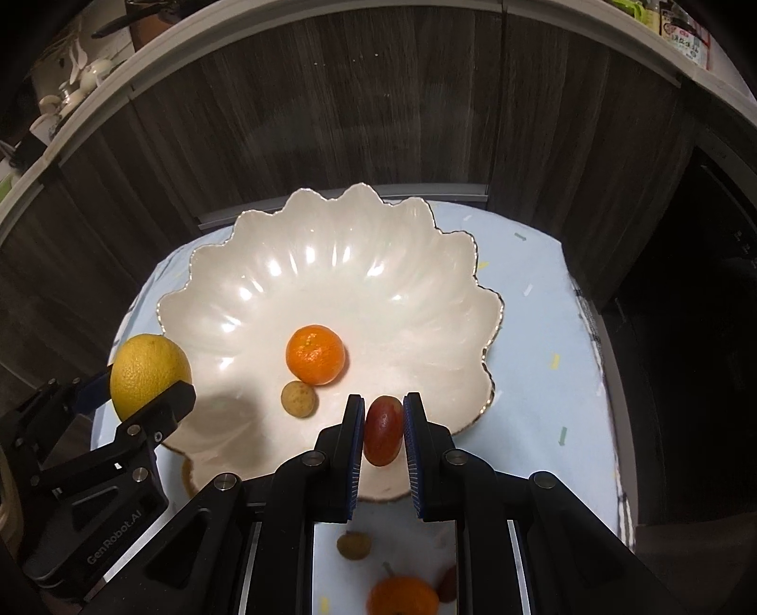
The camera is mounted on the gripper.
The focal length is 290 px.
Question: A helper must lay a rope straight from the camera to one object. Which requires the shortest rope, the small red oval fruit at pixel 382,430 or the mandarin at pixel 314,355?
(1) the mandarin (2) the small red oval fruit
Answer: (2)

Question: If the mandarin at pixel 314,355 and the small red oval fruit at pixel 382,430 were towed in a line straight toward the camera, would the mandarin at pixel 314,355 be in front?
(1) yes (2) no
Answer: (2)

